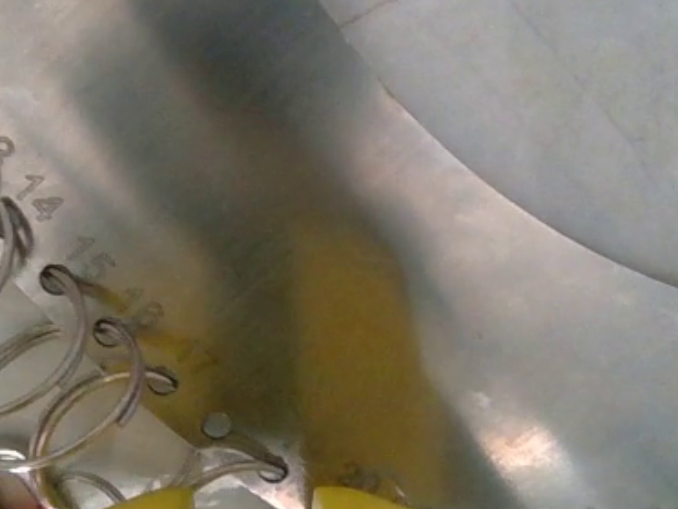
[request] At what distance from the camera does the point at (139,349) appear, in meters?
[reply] About 0.09 meters from the camera.
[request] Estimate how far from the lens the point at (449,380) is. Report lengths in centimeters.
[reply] Roughly 10 centimeters from the viewpoint.
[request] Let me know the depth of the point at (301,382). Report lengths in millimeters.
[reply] Roughly 97 millimeters.
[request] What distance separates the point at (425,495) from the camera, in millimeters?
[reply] 106 millimeters, roughly.
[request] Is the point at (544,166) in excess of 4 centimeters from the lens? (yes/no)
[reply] yes
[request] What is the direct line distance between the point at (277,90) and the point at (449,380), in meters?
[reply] roughly 0.05 meters
